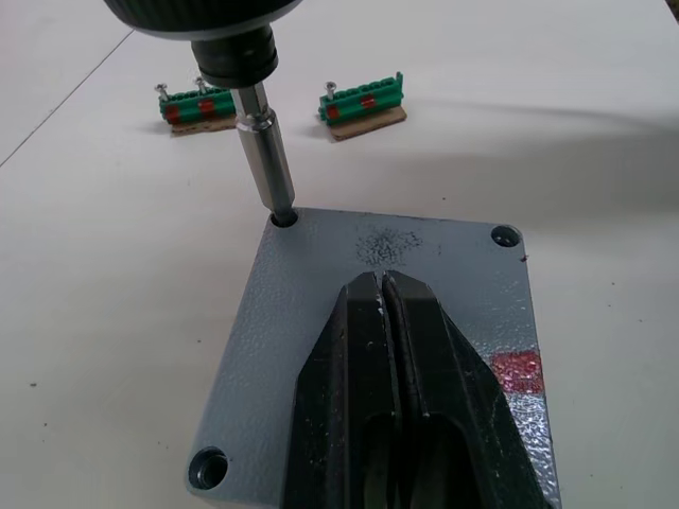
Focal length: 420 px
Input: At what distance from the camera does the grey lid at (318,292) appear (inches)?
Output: About 4.1 inches from the camera.
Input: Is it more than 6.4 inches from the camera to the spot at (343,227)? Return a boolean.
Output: False
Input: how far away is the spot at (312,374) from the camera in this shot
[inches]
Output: Around 2.8 inches.
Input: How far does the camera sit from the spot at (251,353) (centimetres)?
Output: The camera is 9.5 centimetres from the spot at (251,353).
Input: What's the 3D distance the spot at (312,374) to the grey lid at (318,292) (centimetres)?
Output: 3.4 centimetres
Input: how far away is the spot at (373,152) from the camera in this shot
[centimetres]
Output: 22.4 centimetres, roughly.
